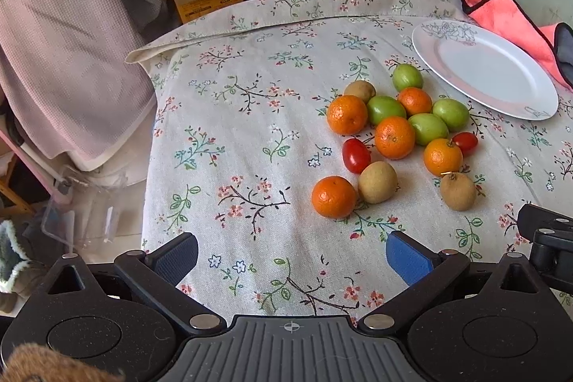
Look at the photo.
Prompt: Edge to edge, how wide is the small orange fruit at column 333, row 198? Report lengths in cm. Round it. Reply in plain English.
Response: Maybe 3 cm.

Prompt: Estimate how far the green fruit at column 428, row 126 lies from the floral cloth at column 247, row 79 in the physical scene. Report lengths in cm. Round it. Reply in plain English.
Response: Roughly 19 cm.

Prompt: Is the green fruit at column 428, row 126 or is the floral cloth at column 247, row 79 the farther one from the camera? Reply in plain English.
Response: The floral cloth.

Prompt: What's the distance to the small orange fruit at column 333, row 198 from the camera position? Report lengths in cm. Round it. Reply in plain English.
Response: Its depth is about 19 cm.

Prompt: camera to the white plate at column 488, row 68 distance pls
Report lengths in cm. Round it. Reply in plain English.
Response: The depth is 29 cm.

